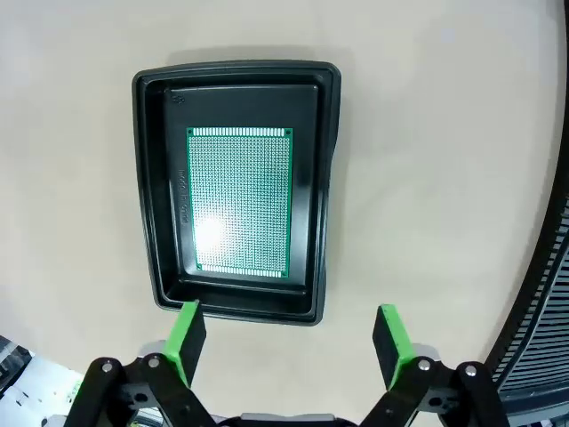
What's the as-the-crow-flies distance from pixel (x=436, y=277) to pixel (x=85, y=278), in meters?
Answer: approximately 0.349m
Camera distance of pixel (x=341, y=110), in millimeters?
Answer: approximately 210mm
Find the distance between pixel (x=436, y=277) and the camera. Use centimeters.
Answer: approximately 24.7cm
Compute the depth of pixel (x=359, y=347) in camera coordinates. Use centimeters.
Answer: approximately 28.2cm
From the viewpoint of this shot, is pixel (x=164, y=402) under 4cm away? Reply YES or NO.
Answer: NO
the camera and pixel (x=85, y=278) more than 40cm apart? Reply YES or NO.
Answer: NO
